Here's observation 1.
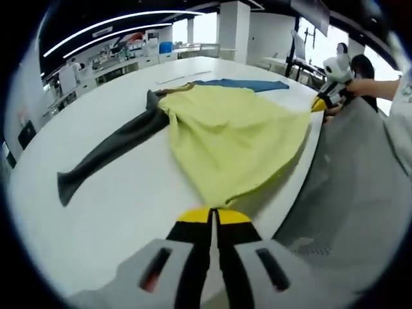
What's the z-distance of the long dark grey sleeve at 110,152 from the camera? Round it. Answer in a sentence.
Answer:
The long dark grey sleeve at 110,152 sits about 21 centimeters away.
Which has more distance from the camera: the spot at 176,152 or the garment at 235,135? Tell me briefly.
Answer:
the garment at 235,135
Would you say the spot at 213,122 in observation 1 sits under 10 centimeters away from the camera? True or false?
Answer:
false
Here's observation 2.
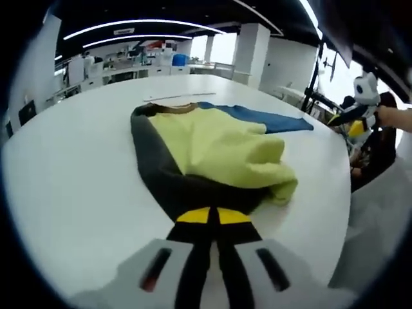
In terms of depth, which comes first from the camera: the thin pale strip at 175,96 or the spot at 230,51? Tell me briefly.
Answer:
Going with the thin pale strip at 175,96.
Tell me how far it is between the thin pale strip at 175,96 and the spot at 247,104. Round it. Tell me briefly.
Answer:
~27 centimeters
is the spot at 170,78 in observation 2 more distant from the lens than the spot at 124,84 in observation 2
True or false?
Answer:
true
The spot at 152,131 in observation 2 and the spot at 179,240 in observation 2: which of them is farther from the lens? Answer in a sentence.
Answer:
My answer is the spot at 152,131 in observation 2.
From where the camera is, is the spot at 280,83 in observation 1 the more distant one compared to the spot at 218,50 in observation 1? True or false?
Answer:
false
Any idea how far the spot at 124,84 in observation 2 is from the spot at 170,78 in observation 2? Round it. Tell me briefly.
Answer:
Around 31 centimeters.
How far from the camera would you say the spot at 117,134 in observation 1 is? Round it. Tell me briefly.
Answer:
Around 25 centimeters.
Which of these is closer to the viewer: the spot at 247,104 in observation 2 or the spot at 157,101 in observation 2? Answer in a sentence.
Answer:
That would be the spot at 157,101 in observation 2.
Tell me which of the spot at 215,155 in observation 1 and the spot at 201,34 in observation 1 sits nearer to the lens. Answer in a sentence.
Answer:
Pretty sure it's the spot at 215,155 in observation 1.
